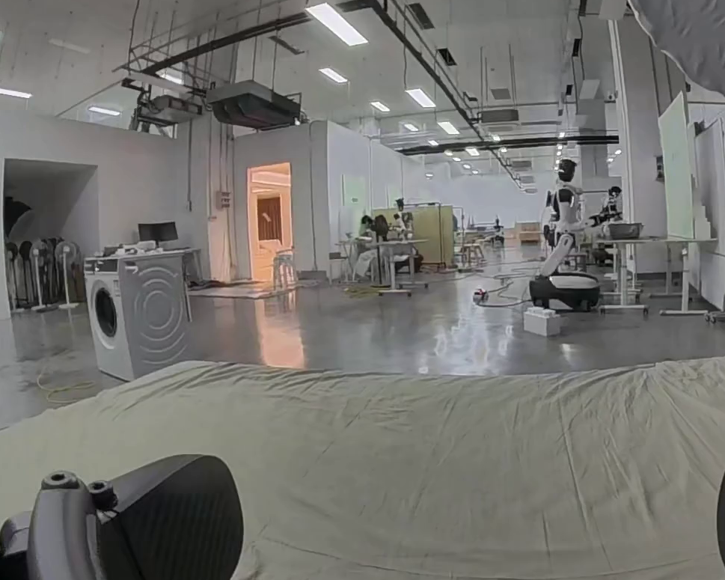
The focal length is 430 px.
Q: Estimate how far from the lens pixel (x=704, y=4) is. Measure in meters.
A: 0.721 meters
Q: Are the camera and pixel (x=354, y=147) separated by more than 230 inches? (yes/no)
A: yes
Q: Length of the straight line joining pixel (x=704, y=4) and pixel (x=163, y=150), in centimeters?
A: 862.2 centimeters
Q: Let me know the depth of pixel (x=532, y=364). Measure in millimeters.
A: 2579 millimeters
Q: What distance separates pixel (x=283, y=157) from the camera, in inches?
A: 307.6 inches
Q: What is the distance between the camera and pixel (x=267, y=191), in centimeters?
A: 809.1 centimeters
